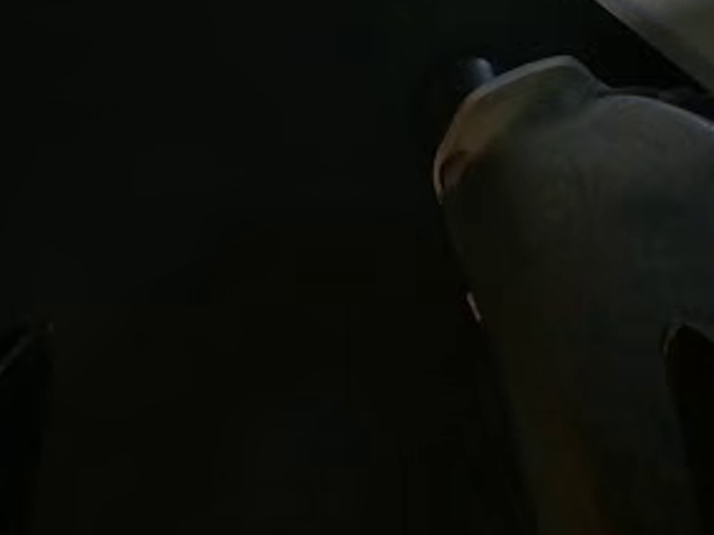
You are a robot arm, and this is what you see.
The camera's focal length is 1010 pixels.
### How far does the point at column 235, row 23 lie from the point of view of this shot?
55.5cm

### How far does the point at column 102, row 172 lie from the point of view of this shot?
57.4cm

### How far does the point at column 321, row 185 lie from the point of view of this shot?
58.0cm

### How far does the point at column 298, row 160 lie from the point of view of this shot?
57.6cm

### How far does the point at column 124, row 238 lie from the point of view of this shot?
58.5cm

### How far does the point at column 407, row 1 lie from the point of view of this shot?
55.5cm

